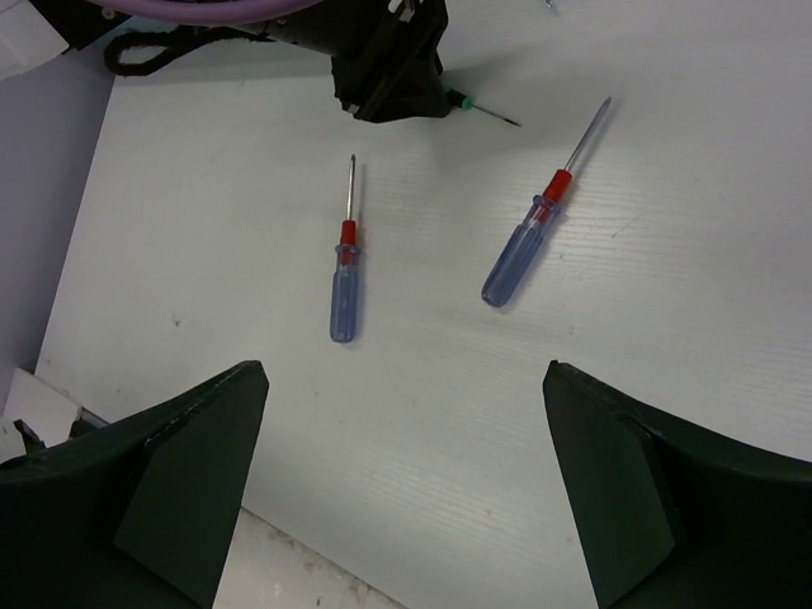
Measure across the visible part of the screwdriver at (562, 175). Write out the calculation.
Actual size ~ 15.9 cm
Opposite edges: (489, 304), (606, 99)
Apparent size = sqrt((606 - 489)**2 + (304 - 99)**2) = 236 px
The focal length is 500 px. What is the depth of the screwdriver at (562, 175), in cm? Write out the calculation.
Depth = focal length * actual size / apparent size = 500 * 15.9 / 236 = 33.7 cm
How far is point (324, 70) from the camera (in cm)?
48.5
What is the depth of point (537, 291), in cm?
34.3
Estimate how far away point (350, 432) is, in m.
0.40
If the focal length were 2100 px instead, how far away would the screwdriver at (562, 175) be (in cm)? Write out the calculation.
Depth = focal length * actual size / apparent size = 2100 * 15.9 / 236 = 141.5 cm
